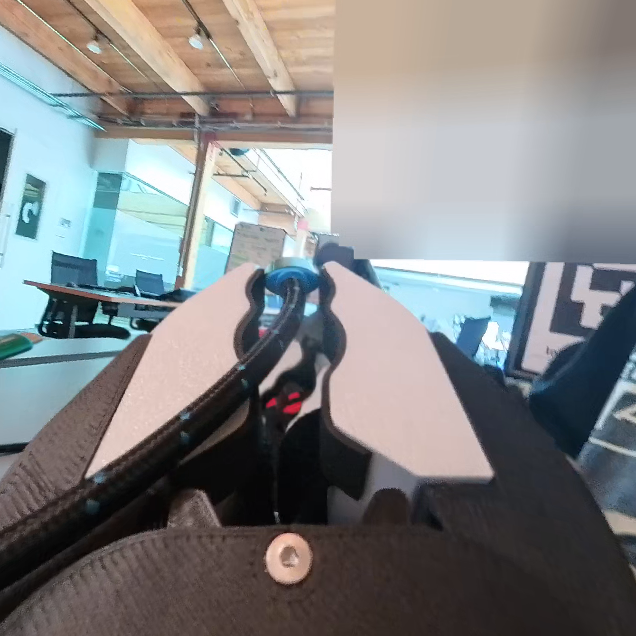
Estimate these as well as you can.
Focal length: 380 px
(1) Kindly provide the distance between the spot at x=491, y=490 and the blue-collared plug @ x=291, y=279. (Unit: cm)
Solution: ~7.8 cm
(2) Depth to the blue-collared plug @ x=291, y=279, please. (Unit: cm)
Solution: Somewhere near 12.1 cm.
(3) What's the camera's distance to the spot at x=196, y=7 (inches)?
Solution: Somewhere near 130.9 in.
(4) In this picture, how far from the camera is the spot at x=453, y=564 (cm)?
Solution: That's 5.2 cm.
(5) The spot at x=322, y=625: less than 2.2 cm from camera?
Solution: no
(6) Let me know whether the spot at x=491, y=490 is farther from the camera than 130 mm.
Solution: no
